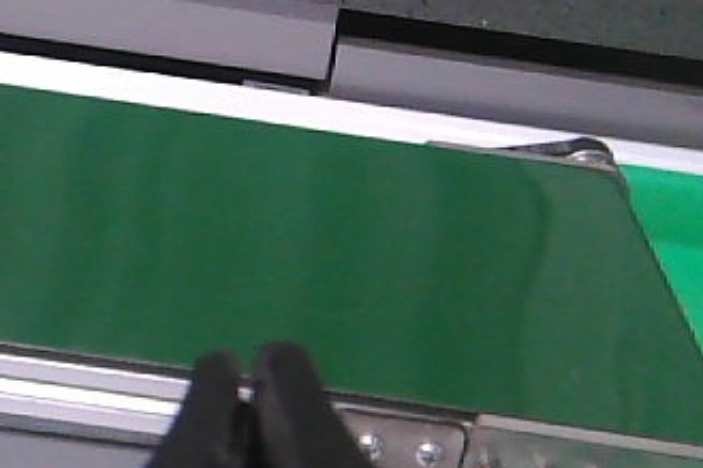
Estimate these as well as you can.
hand lined up w/ the green conveyor belt at (101, 212) to within 4.6 centimetres?
(A) No
(B) Yes
A
50 centimetres forward along the gripper axis — would that still leave it short of the green conveyor belt at (101, 212)?
(A) Yes
(B) No
B
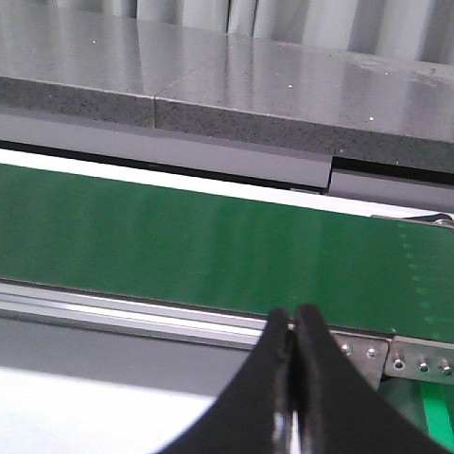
11 centimetres forward along the gripper axis — would that still leave it short of the green conveyor belt at (228, 250)?
(A) No
(B) Yes
B
